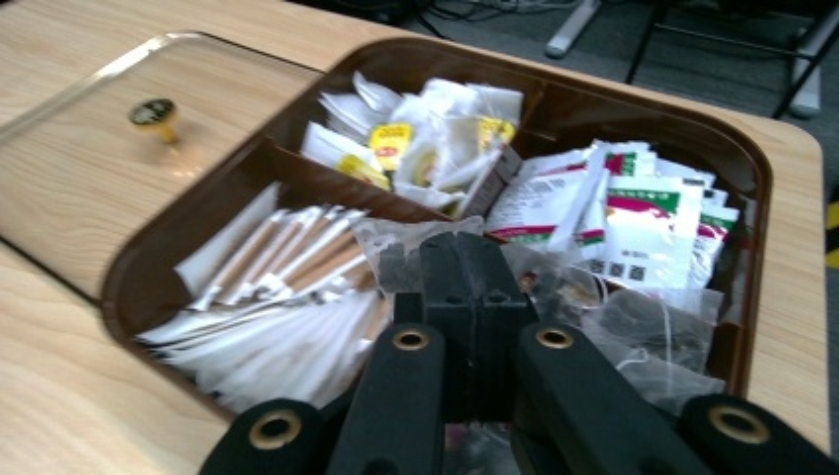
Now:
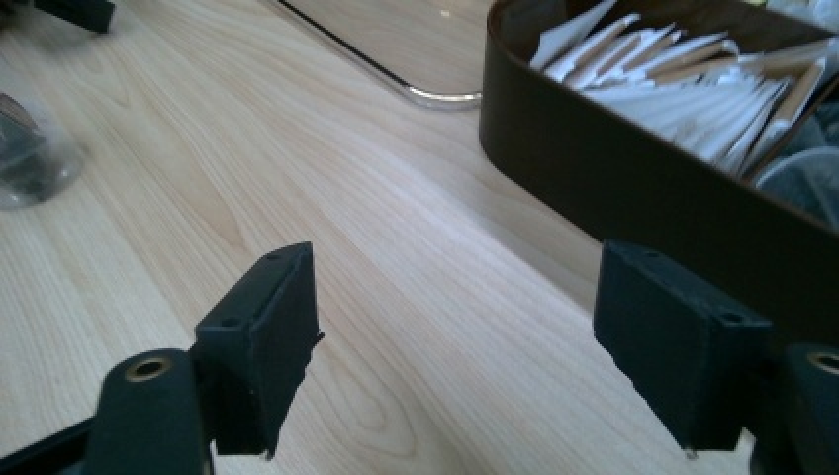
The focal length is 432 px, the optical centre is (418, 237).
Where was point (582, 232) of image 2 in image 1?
hidden
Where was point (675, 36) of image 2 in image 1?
[331, 214]
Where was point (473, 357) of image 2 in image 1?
out of view
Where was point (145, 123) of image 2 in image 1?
out of view
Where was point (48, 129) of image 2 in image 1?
out of view
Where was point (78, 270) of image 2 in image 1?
out of view
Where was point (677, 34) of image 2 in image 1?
[333, 211]
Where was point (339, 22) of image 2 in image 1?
[39, 226]
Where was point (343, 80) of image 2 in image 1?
[34, 305]
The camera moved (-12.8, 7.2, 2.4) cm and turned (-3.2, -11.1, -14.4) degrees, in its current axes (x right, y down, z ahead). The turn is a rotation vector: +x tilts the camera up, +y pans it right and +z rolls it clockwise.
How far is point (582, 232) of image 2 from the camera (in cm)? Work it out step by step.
Same point in image 1: hidden, so can't triangulate
Depth by eye: about 19.7 cm
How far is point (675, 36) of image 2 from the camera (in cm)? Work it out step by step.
Same point in image 1: (331, 214)
Lens distortion: small
With the camera's turn undone = (331, 214) rotated by (3.2, 11.1, 14.4) degrees = (426, 180)
Disparity in x = 426 - 675 = -249 px
Pixels from centre = 426 - 418 = 8 px
Depth = (focal length * move right - pixels from centre * move ahead) / disparity = (432 * (-12.8) - 8 * 2.4) / (-249) = (-5529.6 - 19.2) / (-249) = -5548.8 / (-249) = 22.3 cm
